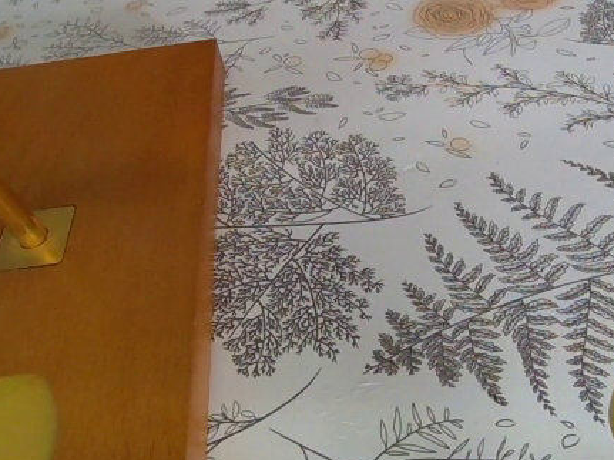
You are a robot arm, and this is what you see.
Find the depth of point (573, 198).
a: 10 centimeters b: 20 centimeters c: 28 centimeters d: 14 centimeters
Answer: b
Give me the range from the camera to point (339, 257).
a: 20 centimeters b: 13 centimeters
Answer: a
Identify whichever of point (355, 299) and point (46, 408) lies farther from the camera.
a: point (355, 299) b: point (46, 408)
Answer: a
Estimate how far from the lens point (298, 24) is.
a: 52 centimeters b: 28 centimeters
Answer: b
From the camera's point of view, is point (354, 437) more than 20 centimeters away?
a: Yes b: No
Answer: b
